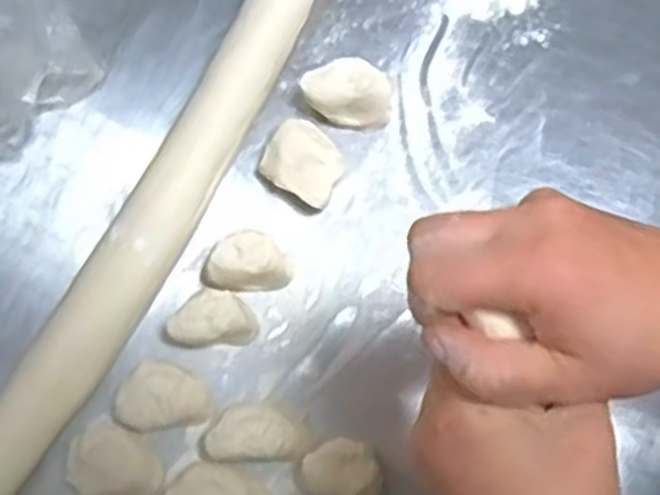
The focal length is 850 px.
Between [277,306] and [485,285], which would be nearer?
[485,285]

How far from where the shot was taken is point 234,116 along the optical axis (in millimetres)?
544

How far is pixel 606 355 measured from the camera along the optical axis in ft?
1.033

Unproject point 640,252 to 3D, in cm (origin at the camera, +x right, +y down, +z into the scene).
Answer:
(11.6, 0.2, 32.3)

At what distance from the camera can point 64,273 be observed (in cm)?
55.9

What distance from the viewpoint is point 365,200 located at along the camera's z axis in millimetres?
579

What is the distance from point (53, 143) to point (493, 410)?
0.374 metres

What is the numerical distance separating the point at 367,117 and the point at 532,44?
0.136m

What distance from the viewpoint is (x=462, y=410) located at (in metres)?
0.333

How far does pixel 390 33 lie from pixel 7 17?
0.258 metres

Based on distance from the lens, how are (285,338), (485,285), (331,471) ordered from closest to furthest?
(485,285) → (331,471) → (285,338)

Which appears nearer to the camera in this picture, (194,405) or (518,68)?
(194,405)

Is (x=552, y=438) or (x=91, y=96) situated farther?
(x=91, y=96)

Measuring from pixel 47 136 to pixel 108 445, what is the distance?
216 millimetres

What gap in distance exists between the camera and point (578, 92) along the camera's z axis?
0.597m

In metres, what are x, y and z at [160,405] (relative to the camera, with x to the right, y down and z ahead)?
(-0.103, 0.095, 0.509)

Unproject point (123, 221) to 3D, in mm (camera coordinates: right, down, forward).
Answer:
(-133, -17, 540)

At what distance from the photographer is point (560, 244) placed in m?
0.312

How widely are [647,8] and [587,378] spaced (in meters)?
0.387

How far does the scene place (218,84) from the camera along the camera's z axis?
22.08 inches

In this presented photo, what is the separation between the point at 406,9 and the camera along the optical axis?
1.990ft

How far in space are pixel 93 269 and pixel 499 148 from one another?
0.285 meters

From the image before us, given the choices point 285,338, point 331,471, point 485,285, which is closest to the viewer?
point 485,285
